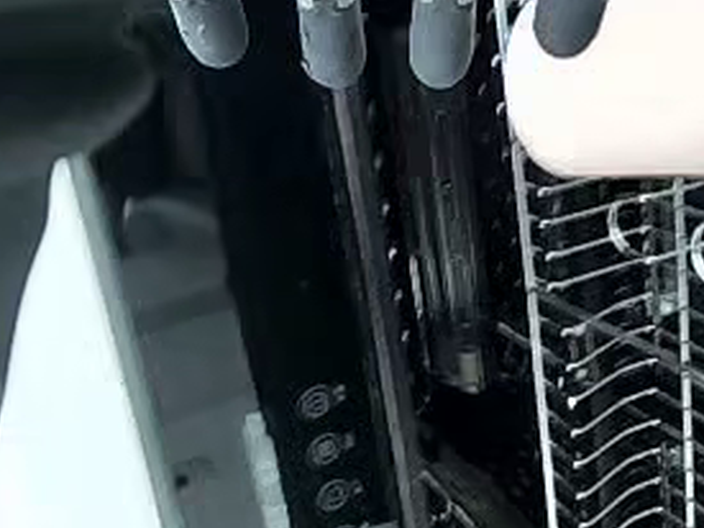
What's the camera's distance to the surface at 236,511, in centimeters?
Maybe 35.4 cm.
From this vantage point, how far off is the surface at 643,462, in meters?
About 0.480 m from the camera.
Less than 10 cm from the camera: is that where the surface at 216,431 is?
no
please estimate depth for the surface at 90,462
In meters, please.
0.298 m.
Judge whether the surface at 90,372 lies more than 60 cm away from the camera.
no
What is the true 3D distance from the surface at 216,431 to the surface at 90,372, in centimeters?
About 6.9 cm apart.
